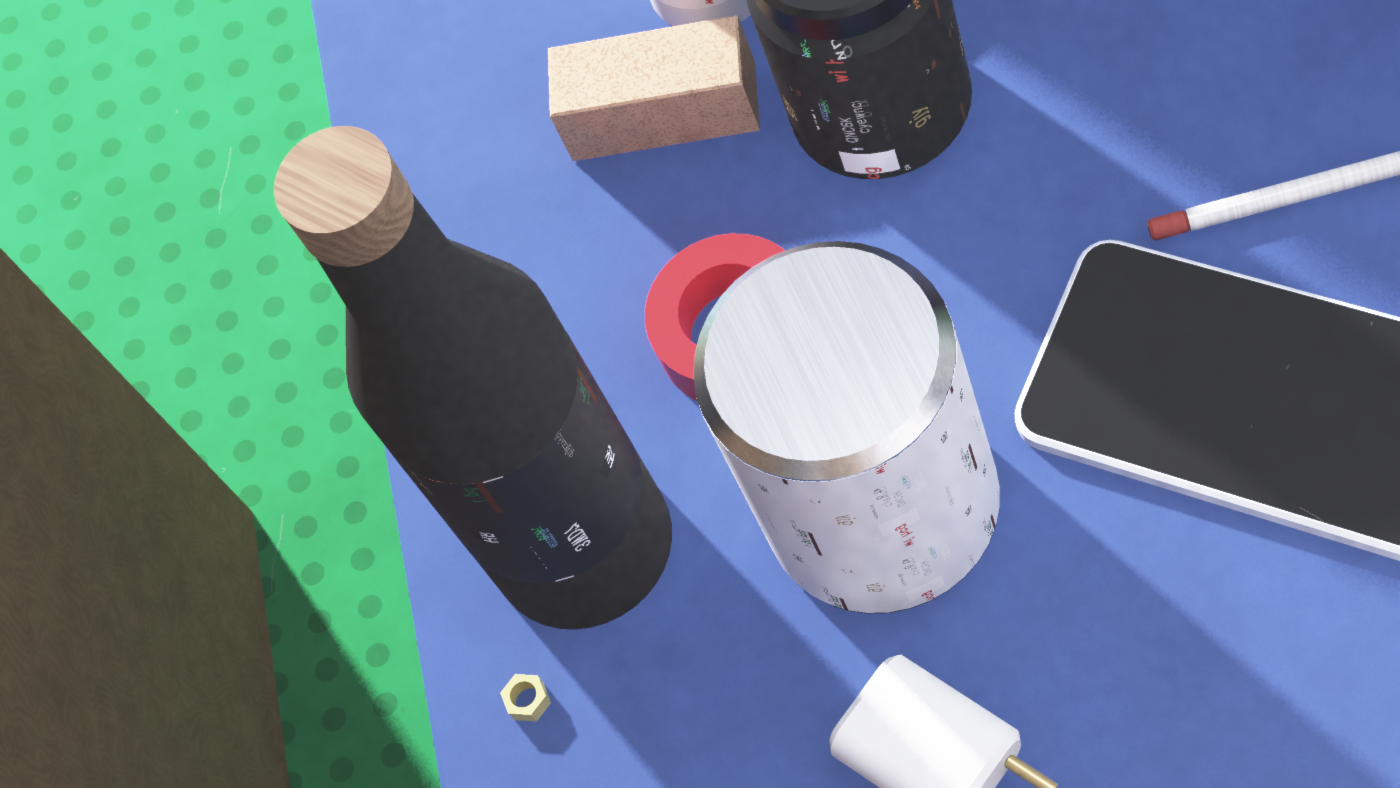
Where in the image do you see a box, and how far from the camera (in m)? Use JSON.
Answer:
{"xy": [653, 88], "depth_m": 0.859}

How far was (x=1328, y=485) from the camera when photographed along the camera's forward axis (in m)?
0.77

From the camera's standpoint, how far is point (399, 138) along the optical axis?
2.989 feet

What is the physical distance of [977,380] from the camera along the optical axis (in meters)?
0.82

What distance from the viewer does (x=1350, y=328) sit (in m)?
0.79

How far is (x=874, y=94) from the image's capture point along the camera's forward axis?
0.81 meters

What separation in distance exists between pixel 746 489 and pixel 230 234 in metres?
0.98

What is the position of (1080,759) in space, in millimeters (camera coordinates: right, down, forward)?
(112, 108, 759)

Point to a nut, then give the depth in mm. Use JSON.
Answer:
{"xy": [518, 687], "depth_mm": 805}

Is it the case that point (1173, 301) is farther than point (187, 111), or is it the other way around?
point (187, 111)

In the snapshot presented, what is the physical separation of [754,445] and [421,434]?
9.1 cm

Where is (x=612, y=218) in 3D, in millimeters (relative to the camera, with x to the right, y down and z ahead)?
(-30, -60, 877)

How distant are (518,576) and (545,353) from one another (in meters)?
0.10

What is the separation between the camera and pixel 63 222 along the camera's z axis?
1.69 metres

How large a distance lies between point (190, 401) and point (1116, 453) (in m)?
0.93

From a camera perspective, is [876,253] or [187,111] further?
[187,111]

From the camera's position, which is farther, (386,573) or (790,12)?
(386,573)

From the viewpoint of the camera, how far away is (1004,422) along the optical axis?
2.662 feet

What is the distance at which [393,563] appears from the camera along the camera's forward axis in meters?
1.52
